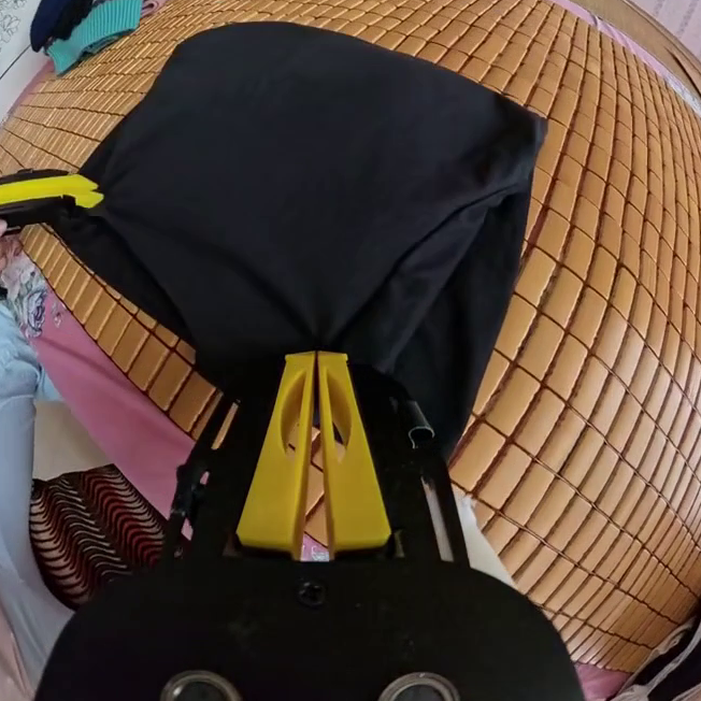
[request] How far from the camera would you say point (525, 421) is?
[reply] Approximately 166 mm
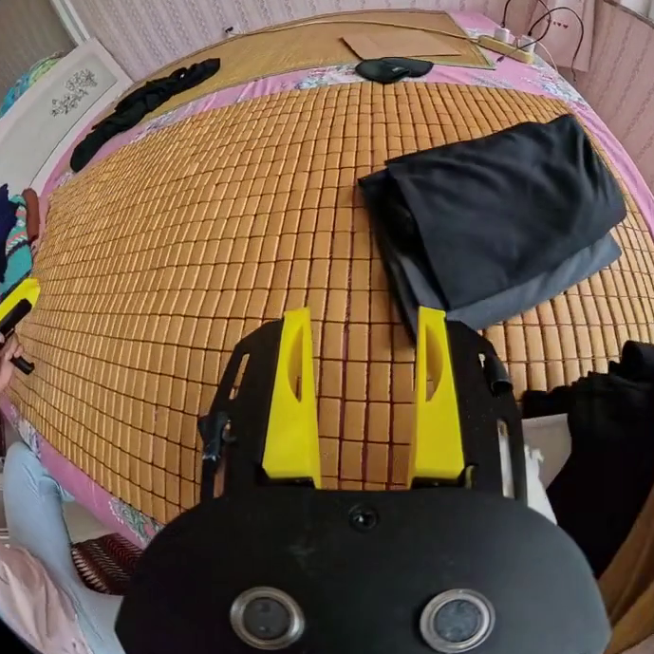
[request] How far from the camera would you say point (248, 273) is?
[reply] Approximately 232 mm
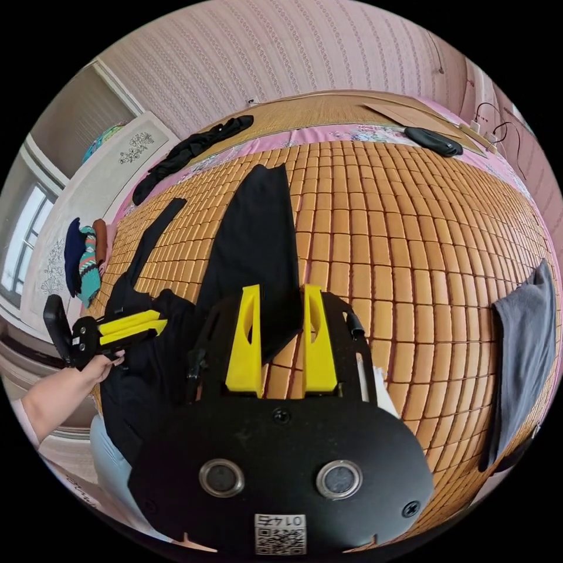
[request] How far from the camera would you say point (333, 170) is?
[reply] Approximately 241 mm
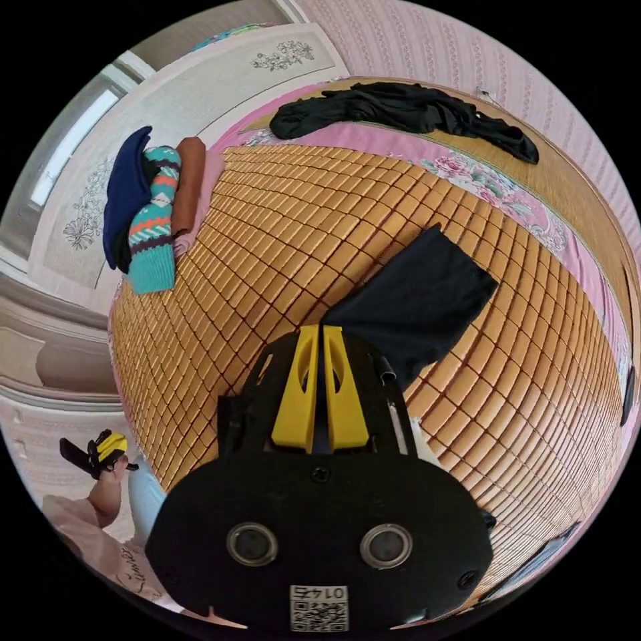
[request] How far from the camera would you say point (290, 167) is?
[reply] Approximately 268 mm
